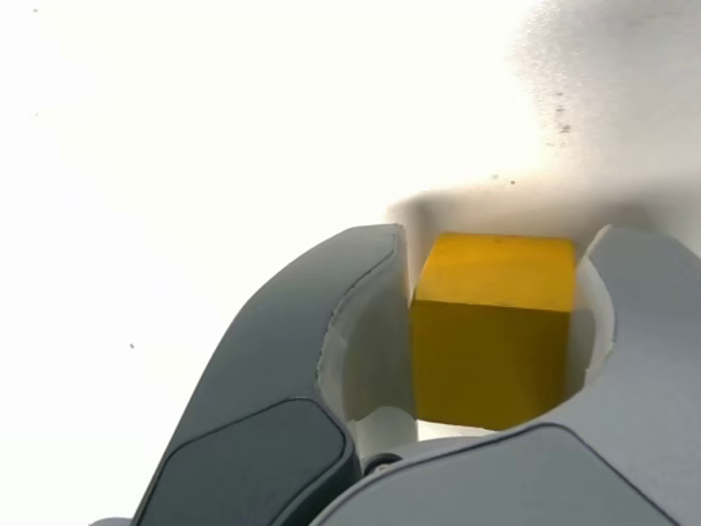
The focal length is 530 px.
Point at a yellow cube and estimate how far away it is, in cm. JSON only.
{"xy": [493, 298], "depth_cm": 12.5}
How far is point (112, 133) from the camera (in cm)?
17.2
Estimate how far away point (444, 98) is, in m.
0.142
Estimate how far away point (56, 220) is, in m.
0.196
